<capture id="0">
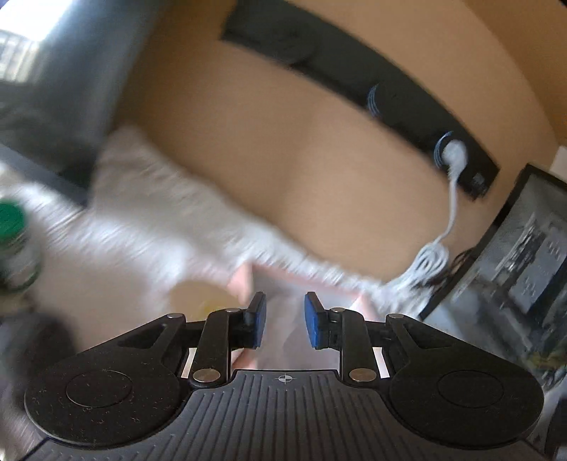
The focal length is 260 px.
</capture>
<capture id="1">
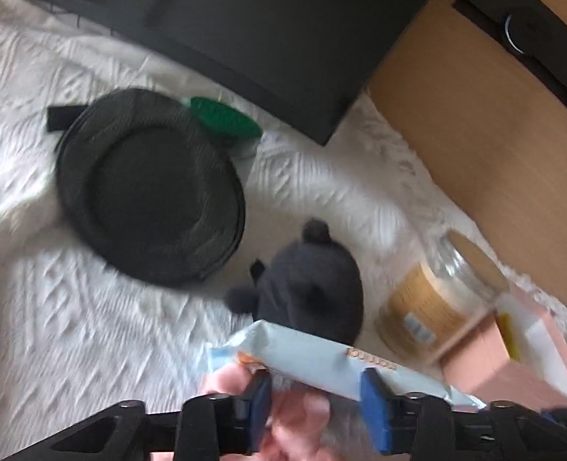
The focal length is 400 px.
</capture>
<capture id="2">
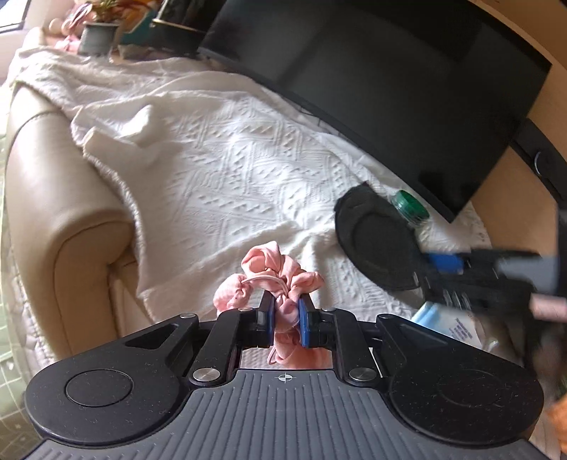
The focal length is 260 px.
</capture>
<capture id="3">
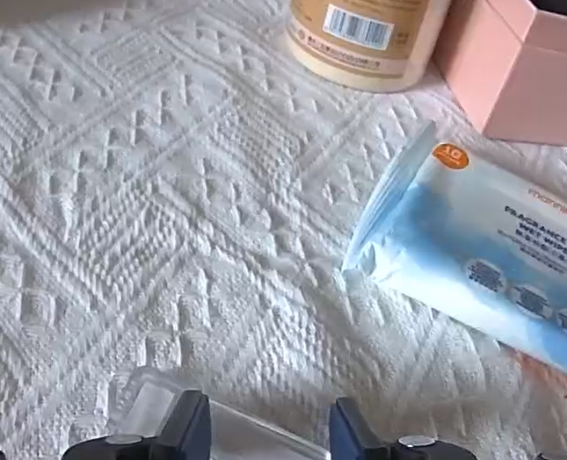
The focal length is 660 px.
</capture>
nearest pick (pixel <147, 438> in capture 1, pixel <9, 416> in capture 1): Pixel <147, 438> in capture 1.
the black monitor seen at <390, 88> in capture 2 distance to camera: 40 cm.
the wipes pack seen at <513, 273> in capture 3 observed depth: 21 cm.
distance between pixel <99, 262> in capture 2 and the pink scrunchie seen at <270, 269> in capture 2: 12 cm.
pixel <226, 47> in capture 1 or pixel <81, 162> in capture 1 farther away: Pixel <226, 47> in capture 1.
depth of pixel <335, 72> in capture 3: 30 cm.
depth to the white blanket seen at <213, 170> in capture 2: 32 cm.
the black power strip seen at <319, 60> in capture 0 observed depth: 28 cm.
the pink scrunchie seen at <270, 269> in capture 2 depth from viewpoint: 14 cm.
